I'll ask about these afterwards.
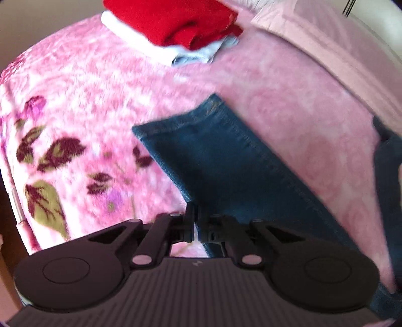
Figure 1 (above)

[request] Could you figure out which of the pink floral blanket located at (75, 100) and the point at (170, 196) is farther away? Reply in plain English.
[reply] Seen from the camera, of the pink floral blanket located at (75, 100) and the point at (170, 196) the further one is the pink floral blanket located at (75, 100).
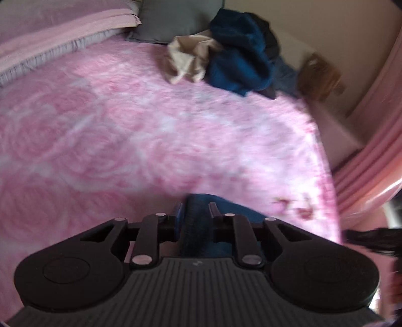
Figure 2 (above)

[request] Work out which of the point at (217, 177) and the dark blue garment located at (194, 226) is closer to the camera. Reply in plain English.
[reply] In this photo, of the point at (217, 177) and the dark blue garment located at (194, 226), the one closer to the camera is the dark blue garment located at (194, 226).
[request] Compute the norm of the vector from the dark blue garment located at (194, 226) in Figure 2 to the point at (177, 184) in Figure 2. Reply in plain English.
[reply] From the dark blue garment located at (194, 226) in Figure 2 to the point at (177, 184) in Figure 2 it is 10.3 cm.
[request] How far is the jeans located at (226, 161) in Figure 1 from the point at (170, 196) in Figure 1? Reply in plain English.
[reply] The jeans located at (226, 161) in Figure 1 and the point at (170, 196) in Figure 1 are 7.4 cm apart.
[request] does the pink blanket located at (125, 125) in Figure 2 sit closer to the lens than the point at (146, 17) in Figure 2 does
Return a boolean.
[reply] True
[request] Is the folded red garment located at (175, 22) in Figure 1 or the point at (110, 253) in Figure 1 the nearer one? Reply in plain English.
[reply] Comparing the folded red garment located at (175, 22) in Figure 1 with the point at (110, 253) in Figure 1, the nearer to the camera is the point at (110, 253) in Figure 1.
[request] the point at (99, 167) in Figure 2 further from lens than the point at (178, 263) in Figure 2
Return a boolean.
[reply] True
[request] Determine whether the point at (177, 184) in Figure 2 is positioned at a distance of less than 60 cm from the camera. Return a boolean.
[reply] True
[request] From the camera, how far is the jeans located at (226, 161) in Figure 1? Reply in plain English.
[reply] From the look of it, the jeans located at (226, 161) in Figure 1 is 21.3 cm from the camera.
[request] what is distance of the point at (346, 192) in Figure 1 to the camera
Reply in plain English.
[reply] The z-distance from the camera to the point at (346, 192) in Figure 1 is 22.1 cm.
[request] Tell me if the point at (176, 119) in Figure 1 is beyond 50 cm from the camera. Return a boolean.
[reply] False
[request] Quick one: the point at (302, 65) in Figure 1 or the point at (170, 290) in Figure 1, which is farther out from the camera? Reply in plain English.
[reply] Looking at the point at (170, 290) in Figure 1 and the point at (302, 65) in Figure 1, the one further back is the point at (302, 65) in Figure 1.
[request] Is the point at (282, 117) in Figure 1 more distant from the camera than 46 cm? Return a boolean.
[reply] False
